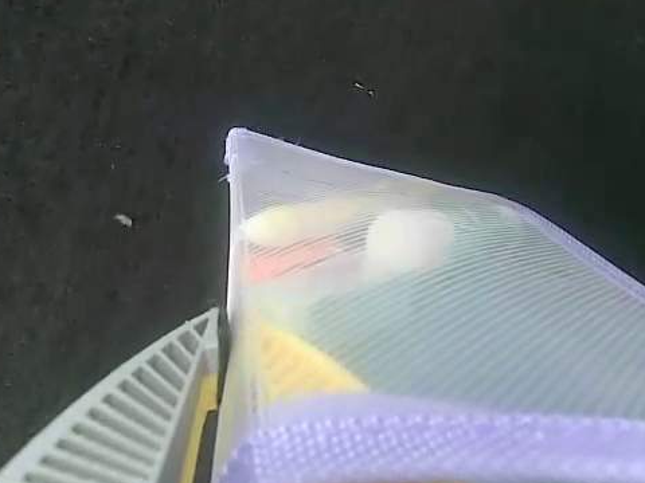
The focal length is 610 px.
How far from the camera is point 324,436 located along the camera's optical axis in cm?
8.2

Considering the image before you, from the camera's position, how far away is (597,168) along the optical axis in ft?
0.940

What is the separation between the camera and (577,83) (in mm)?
280

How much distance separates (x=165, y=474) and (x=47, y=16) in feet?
0.727

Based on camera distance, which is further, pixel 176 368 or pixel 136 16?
pixel 136 16

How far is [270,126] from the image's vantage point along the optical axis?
0.264 meters

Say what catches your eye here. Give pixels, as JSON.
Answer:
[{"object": "pouch", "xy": [477, 310]}]

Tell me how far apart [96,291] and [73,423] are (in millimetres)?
184

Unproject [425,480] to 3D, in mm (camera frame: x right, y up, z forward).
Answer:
(13, -31, 82)

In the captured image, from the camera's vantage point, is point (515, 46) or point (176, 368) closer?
point (176, 368)

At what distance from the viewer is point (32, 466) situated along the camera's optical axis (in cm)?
8.2

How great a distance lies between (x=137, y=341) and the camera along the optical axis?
270 mm

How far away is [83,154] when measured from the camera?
0.255 meters

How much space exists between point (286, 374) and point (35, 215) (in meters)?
0.200

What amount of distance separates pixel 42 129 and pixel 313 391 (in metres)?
0.209

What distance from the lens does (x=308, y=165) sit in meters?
0.262

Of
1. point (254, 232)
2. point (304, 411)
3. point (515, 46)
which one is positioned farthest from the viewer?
point (515, 46)

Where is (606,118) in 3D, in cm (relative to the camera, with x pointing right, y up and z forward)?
(12.8, 5.5, 28.4)
